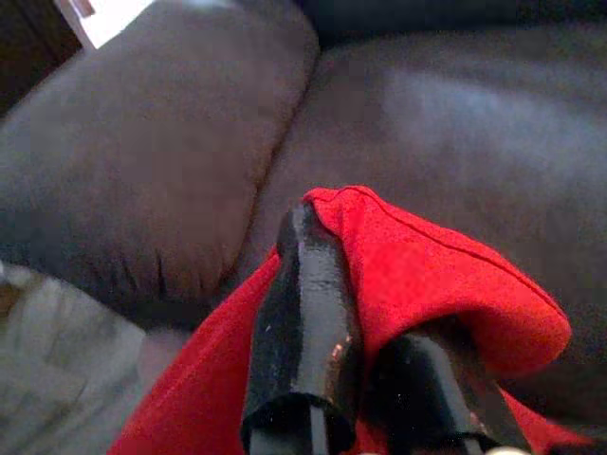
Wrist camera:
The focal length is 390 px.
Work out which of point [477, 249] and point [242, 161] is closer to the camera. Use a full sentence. Between point [477, 249] and point [242, 161], the one closer to the camera is point [477, 249].
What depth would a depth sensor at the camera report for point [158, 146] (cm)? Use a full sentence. From the viewpoint of this photo, point [158, 146] is 36.1 cm away.
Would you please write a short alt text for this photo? A black gripper holds a piece of red fabric in front of a dark couch.
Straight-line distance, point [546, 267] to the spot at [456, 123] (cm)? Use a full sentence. The actual distance between point [546, 267] and the spot at [456, 123] is close to 18.3 cm.
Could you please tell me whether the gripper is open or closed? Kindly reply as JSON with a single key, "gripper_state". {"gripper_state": "closed"}
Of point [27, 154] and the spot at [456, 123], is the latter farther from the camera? yes
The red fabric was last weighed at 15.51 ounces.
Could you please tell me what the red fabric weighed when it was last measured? The red fabric weighed 15.51 ounces.
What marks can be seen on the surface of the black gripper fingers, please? Small scuffs and worn spots
